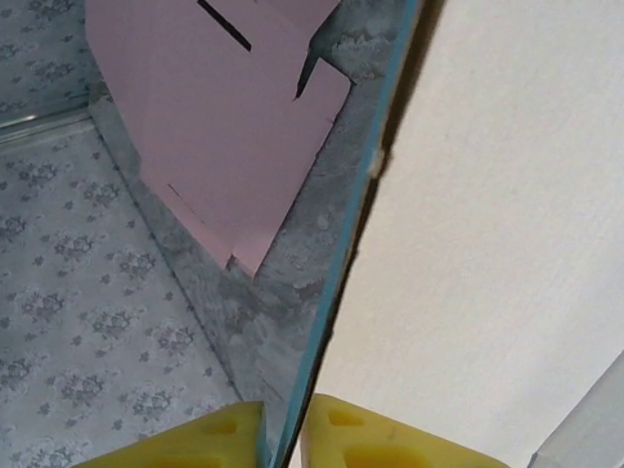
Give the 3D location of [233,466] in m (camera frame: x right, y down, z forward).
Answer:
(-0.011, 0.031, 0.067)

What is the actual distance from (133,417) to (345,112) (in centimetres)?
50.8

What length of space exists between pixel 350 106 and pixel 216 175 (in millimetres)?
157

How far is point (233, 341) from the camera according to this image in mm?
577

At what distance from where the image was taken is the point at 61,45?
1.916 feet

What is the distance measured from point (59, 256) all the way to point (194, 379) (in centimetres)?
24.3

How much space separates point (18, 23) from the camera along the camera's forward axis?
520 millimetres

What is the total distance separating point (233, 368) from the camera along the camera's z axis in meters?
0.615

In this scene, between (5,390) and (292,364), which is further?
(5,390)

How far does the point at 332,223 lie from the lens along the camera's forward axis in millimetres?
331

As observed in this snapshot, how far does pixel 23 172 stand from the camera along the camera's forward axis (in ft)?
2.160

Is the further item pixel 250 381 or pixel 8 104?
pixel 8 104

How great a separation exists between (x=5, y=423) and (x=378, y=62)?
22.80 inches

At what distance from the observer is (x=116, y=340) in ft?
2.088

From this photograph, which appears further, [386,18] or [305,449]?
[386,18]

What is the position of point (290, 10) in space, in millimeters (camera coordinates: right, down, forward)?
(-12, -116, 260)

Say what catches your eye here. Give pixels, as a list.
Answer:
- paper box (535, 180)

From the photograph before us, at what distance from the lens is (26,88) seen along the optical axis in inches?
24.30
